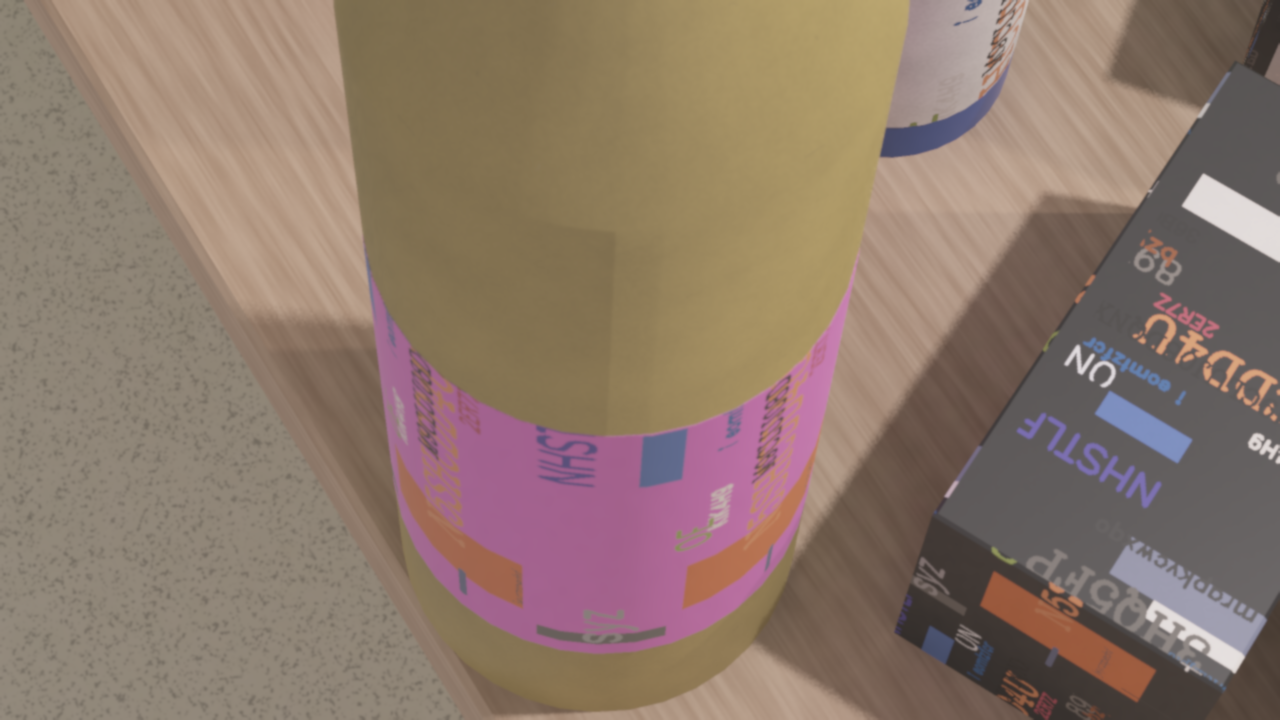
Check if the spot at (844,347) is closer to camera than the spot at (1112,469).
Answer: No
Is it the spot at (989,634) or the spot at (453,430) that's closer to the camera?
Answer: The spot at (453,430)
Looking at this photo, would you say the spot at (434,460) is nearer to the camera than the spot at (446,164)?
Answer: No
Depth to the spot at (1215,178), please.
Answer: About 620 millimetres
